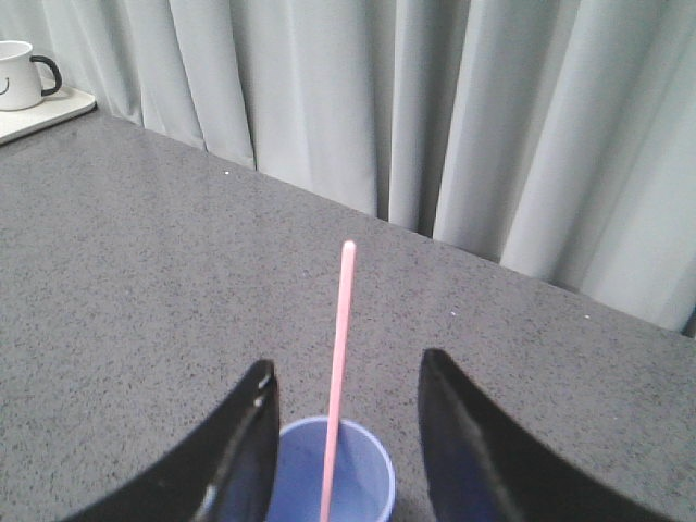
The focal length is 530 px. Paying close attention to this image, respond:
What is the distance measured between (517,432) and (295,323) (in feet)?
1.477

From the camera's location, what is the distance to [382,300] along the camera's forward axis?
0.550m

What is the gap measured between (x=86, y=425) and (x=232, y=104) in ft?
1.416

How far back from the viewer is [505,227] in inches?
24.12

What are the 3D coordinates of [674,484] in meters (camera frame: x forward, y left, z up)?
(0.400, -0.245, -0.175)

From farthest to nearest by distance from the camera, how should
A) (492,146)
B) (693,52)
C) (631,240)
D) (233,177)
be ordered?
(233,177)
(492,146)
(631,240)
(693,52)

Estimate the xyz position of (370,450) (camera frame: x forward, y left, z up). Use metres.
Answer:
(0.307, -0.015, -0.115)

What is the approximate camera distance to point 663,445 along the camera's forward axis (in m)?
0.426

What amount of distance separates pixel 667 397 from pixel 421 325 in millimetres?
217

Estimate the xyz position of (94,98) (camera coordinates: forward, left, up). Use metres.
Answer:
(0.899, 0.417, 0.250)

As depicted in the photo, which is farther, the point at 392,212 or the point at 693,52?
the point at 392,212

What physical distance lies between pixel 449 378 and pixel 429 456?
1.7cm

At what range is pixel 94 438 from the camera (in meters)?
0.419

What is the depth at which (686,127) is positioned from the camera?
44.8 cm

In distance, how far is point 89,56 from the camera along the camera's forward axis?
2.772 feet

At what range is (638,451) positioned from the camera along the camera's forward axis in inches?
16.56

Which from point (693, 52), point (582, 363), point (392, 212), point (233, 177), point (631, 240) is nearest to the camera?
point (693, 52)

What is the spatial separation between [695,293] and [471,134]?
25.8 cm

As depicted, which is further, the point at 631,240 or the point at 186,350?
the point at 631,240

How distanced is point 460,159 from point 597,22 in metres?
0.183

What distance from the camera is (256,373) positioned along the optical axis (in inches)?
4.08

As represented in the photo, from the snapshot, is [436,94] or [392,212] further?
[392,212]

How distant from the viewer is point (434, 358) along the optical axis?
11.0 centimetres
